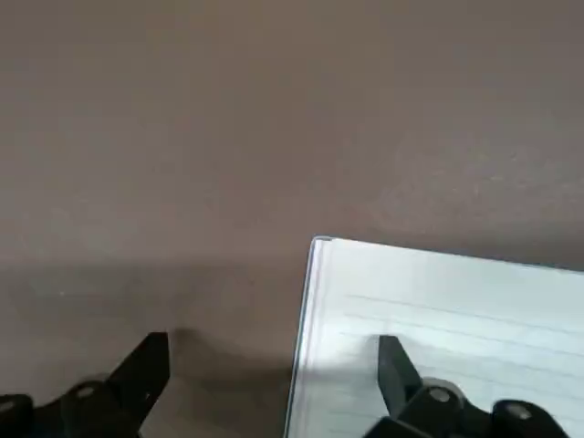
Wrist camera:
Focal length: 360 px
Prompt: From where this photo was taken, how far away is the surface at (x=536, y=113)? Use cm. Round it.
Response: approx. 15 cm

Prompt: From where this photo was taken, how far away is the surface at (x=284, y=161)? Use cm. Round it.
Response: approx. 15 cm

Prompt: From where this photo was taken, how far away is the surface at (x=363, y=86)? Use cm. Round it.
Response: approx. 15 cm

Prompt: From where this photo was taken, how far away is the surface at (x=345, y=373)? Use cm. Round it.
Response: approx. 15 cm

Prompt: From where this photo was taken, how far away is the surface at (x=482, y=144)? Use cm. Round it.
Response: approx. 15 cm

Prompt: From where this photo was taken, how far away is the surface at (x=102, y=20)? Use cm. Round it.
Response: approx. 16 cm

